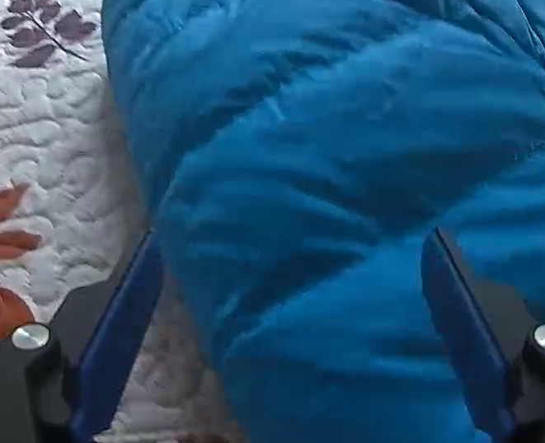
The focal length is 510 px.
### Quick sanity check: the blue puffer jacket at column 406, row 168 more than 10 cm out from the camera?
Yes.

### Assess if point column 62, row 214 is at a larger distance from the camera than point column 443, row 153.
Yes.

### The blue puffer jacket at column 406, row 168 from point column 443, row 153, distance?
1.4 cm.

### Between point column 63, row 249 and point column 203, row 167, which is further from where the shot was taken?
Point column 63, row 249.

